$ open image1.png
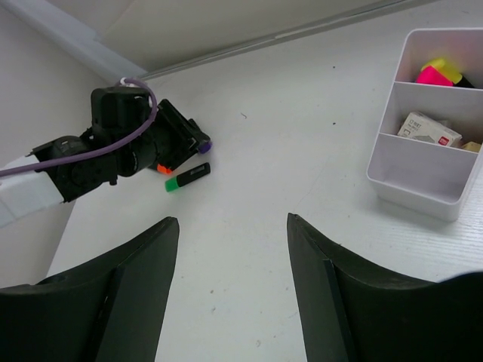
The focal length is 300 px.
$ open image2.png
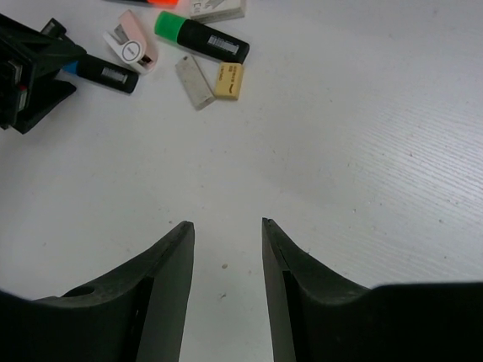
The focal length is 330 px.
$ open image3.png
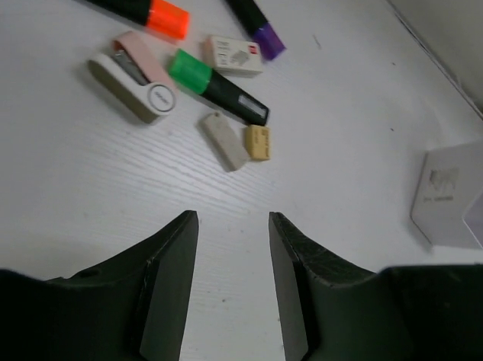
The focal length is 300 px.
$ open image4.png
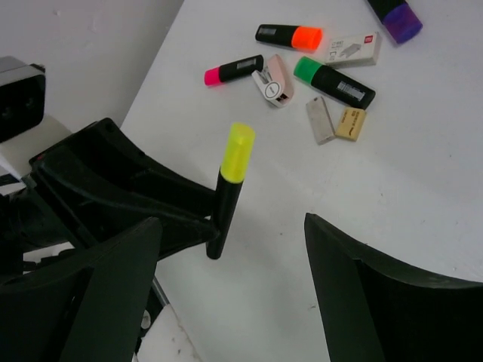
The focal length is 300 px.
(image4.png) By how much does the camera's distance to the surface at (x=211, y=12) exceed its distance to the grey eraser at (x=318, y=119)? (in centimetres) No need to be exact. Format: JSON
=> {"answer_cm": 18}
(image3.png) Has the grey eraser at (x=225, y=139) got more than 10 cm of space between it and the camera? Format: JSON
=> {"answer": true}
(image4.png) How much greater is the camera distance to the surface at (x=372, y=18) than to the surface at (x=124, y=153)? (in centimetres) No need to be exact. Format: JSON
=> {"answer_cm": 10}
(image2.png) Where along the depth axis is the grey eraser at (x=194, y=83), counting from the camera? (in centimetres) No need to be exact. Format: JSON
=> {"answer_cm": 33}
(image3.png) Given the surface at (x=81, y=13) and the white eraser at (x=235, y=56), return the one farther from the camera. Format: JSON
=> {"answer": "white eraser at (x=235, y=56)"}
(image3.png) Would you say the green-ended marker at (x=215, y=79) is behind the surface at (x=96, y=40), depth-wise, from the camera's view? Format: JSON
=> {"answer": true}
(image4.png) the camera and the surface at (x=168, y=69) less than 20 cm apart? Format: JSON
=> {"answer": false}
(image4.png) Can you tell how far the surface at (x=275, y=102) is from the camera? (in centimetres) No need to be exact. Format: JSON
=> {"answer_cm": 38}
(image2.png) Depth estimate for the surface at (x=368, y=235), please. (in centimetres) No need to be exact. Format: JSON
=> {"answer_cm": 27}
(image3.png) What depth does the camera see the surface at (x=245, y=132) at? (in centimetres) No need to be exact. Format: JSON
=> {"answer_cm": 29}
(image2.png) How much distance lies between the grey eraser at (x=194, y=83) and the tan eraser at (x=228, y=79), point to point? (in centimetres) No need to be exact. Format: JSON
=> {"answer_cm": 4}
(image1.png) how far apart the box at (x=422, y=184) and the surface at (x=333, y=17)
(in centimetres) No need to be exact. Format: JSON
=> {"answer_cm": 37}
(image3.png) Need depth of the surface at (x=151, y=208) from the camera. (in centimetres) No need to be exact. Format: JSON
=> {"answer_cm": 23}
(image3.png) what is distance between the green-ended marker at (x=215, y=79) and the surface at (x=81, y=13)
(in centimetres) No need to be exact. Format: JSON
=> {"answer_cm": 11}
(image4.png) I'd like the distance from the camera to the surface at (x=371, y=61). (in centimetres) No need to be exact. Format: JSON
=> {"answer_cm": 31}
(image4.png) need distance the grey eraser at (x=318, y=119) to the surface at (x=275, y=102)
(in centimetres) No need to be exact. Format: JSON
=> {"answer_cm": 7}
